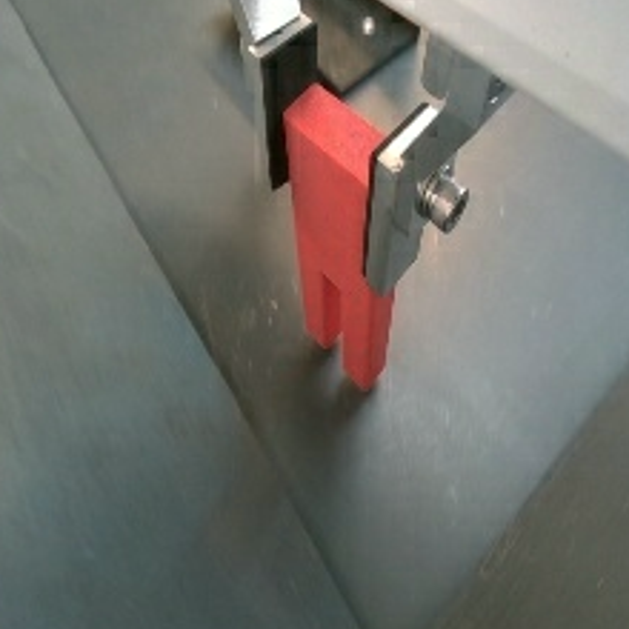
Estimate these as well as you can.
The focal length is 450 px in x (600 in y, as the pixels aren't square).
(1) From this vantage point, how far off is the spot at (544, 538) (m)? No need to be exact. Return JSON.
Solution: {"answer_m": 0.17}
(2) how far the spot at (427, 587) from the spot at (90, 427)
Give it in m. No need to be exact. Return JSON.
Solution: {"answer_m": 0.14}
(3) 0.084 metres — is the spot at (473, 501) closer than that to the camera? Return JSON.
Solution: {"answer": false}
